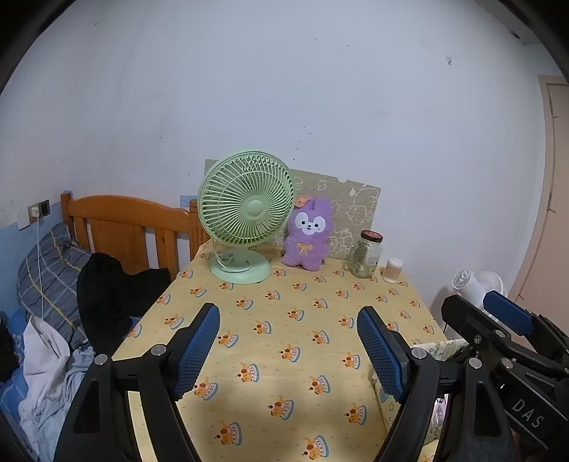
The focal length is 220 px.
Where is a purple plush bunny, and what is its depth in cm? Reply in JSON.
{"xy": [309, 225], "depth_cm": 64.4}
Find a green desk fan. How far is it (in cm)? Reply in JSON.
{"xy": [245, 198], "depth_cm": 41.9}
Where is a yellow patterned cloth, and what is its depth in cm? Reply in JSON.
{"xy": [283, 388], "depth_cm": 29.3}
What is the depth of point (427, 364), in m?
0.06
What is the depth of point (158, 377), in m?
0.06
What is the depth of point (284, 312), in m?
0.47
